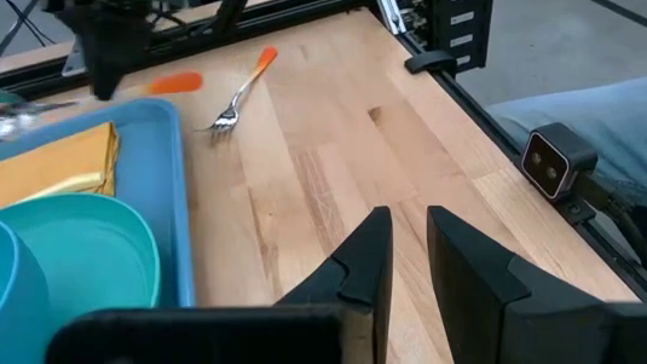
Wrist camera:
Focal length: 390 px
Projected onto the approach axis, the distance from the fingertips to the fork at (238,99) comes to 14.3 inches.
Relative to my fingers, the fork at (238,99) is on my left.
